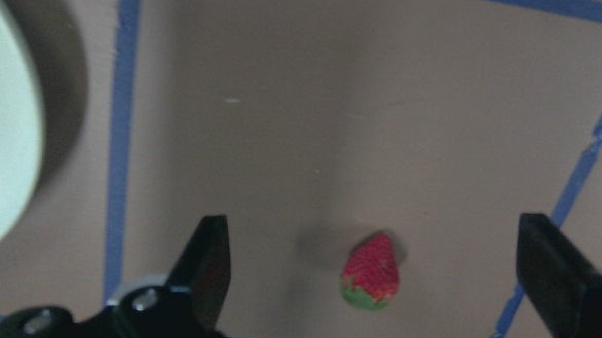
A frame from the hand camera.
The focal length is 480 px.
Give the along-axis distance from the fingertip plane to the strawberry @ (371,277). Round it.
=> approx. 8 cm
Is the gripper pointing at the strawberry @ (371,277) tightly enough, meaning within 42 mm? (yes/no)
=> no
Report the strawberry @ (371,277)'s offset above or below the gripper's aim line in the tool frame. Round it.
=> 7 cm down
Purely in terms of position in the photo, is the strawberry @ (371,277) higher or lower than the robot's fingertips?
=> lower
